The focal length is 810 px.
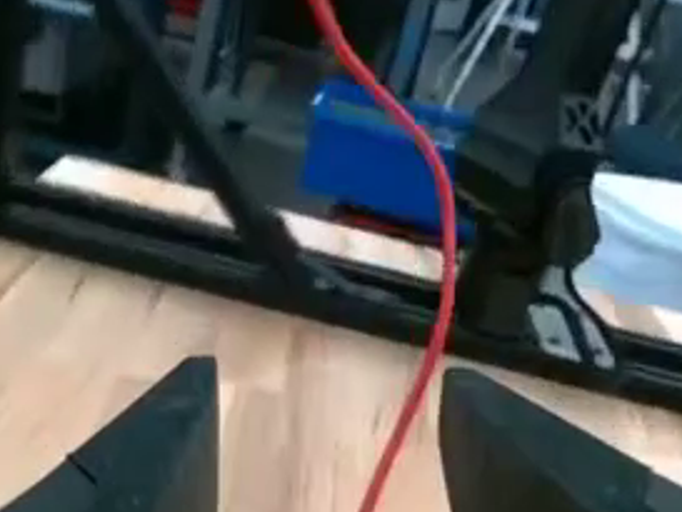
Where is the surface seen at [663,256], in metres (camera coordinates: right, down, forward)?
(0.612, 0.000, 1.622)

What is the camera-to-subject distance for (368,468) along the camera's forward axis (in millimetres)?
419

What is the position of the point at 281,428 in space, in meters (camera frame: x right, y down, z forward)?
(-0.033, 0.091, 0.428)

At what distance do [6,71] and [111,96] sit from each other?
6.792 feet

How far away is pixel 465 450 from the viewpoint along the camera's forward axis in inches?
3.76

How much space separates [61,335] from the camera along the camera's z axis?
1.464ft

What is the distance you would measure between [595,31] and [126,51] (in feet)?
0.923

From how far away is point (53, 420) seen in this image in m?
0.381

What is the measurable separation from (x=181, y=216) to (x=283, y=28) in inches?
113.77

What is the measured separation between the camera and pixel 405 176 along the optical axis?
6.357 ft

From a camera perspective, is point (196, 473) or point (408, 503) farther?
point (408, 503)

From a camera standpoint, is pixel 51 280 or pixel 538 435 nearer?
pixel 538 435

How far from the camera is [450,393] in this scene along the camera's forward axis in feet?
0.332

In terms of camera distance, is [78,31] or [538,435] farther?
[78,31]

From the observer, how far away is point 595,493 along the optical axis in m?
0.073

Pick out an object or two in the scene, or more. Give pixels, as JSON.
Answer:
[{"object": "cord", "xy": [445, 236]}]

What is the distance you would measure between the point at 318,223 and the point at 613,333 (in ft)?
0.839

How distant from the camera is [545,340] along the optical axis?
1.839ft
